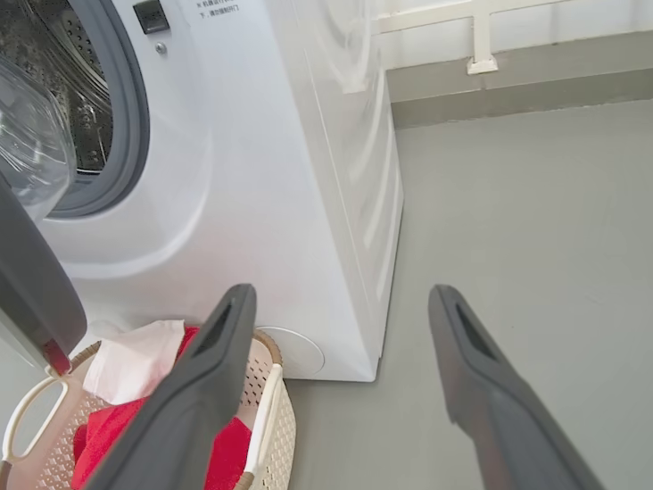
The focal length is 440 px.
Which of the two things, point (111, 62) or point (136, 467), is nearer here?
point (136, 467)

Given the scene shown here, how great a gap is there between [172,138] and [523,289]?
51.9 cm

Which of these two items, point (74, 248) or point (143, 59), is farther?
point (74, 248)

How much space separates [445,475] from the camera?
478mm

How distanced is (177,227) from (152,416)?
419 mm

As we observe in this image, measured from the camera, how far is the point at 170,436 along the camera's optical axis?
2.67 inches

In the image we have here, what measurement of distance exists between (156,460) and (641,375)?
596 millimetres

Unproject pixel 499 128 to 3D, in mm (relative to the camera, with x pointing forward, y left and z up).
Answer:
(1003, -400, 270)

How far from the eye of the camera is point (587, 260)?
2.145 ft

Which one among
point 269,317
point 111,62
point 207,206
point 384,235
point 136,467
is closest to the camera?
point 136,467

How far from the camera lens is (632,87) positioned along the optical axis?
0.942 m

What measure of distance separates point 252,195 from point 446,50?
965mm

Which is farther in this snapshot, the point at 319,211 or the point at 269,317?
the point at 269,317

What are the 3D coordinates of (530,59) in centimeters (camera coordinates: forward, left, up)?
(108.9, -52.0, 47.4)

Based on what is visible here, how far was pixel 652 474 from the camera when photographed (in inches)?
16.79

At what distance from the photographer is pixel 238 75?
1.075 ft

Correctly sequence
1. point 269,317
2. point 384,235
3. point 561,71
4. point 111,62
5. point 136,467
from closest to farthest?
point 136,467, point 111,62, point 269,317, point 384,235, point 561,71

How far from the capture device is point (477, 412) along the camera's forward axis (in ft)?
0.254

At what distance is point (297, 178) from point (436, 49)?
0.958m

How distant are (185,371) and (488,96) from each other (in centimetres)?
109.7

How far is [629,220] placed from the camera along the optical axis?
69.3 cm

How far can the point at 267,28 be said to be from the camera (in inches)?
11.87

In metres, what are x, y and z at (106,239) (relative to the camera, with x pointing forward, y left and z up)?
(0.516, 0.259, 0.007)
